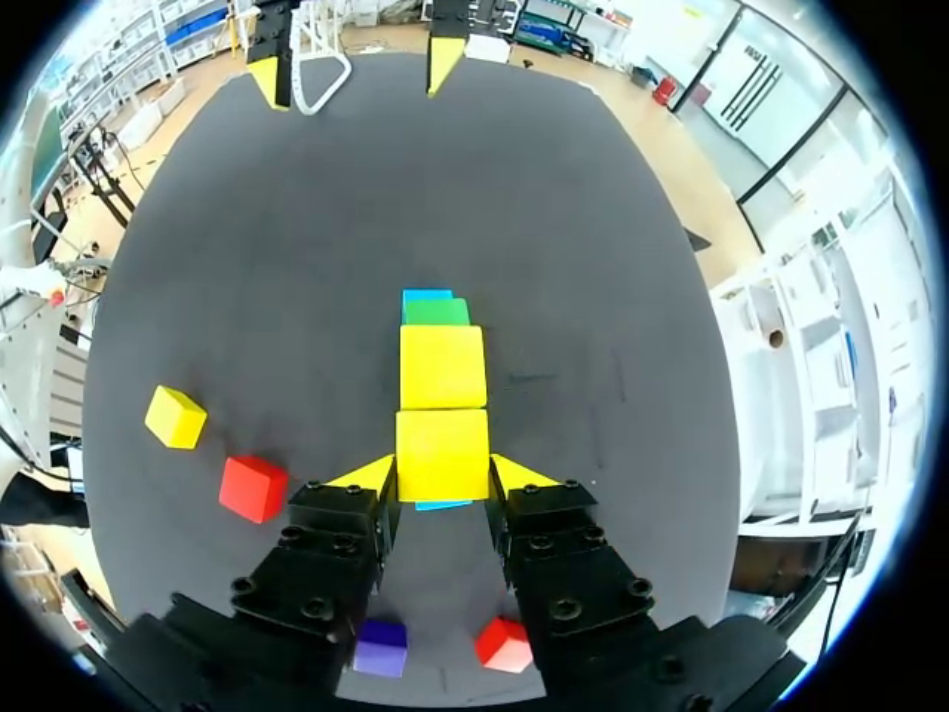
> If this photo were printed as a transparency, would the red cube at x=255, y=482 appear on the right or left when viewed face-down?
right
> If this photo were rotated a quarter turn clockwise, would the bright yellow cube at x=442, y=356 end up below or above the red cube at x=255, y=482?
below
